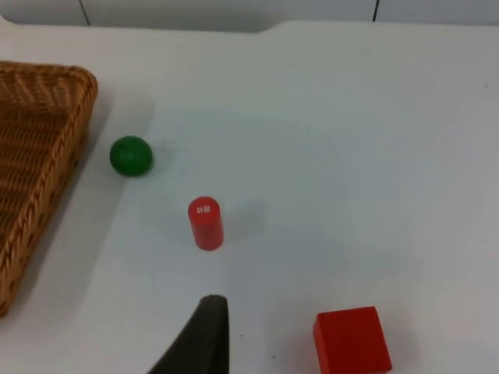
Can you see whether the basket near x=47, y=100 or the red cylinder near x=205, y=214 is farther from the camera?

the basket

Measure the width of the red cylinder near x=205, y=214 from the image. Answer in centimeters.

2.7 centimeters

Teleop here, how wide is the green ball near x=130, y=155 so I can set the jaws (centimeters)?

4.3 centimeters

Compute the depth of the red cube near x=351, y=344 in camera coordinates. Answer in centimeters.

37.1 centimeters

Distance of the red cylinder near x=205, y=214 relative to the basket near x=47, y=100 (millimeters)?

264 millimeters

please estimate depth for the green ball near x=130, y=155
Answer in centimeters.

50.0 centimeters

